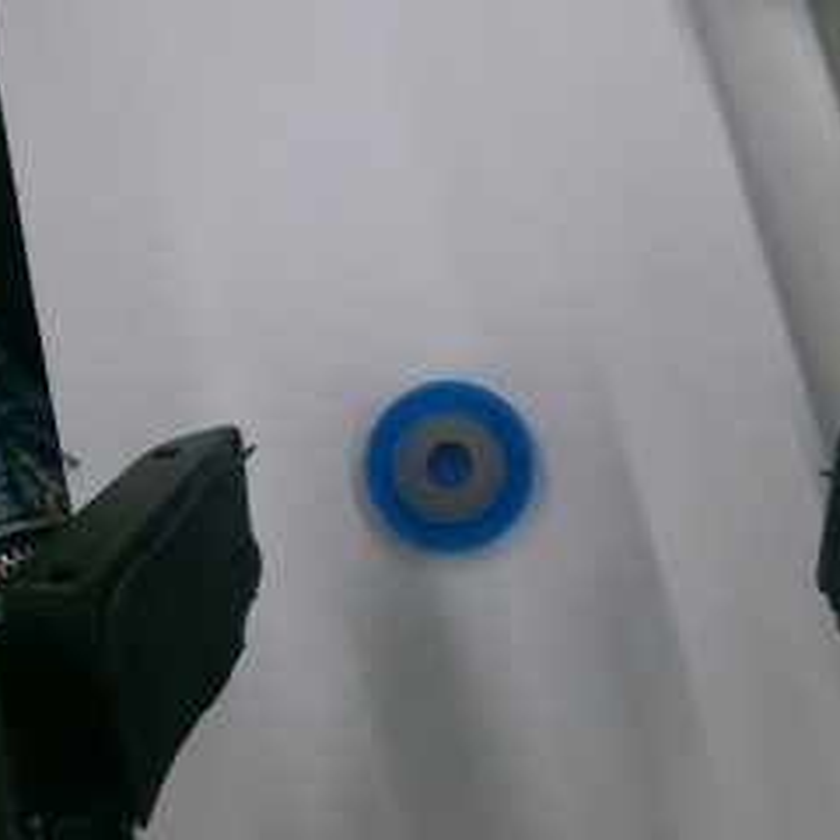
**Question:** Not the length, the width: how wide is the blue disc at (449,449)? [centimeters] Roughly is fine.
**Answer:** Around 3 centimeters

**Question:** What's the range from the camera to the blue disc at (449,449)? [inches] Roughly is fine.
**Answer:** Around 5 inches

